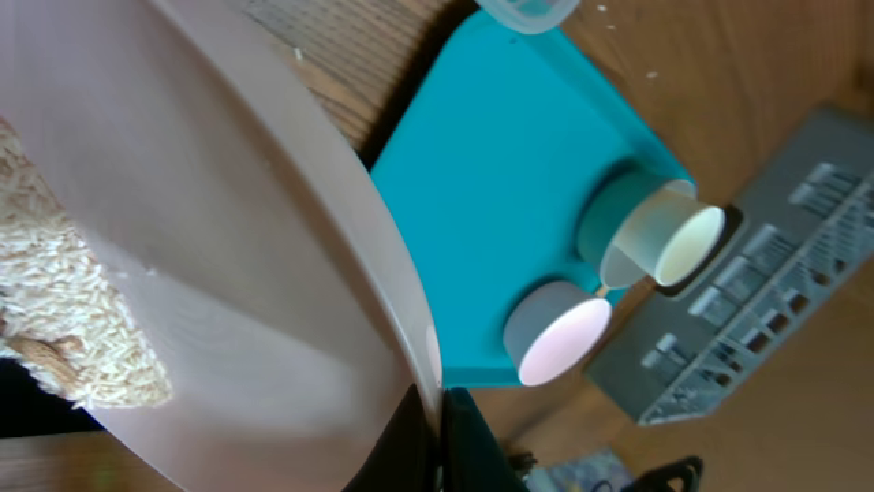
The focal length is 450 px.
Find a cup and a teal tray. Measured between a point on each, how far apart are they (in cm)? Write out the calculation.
Cup: at (560, 319), depth ≈ 42.1 cm
Teal tray: at (520, 129), depth ≈ 31.5 cm
Offset in the image plane ≈ 16.2 cm
Depth offset = 42.1 - 31.5 = 10.6 cm
Total distance = sqrt(offset in the image plane^2 + depth offset^2) = sqrt(16.2^2 + 10.6^2) = 19.4 cm
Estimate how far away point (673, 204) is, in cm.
36.3
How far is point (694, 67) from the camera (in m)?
0.384
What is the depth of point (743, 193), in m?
0.597
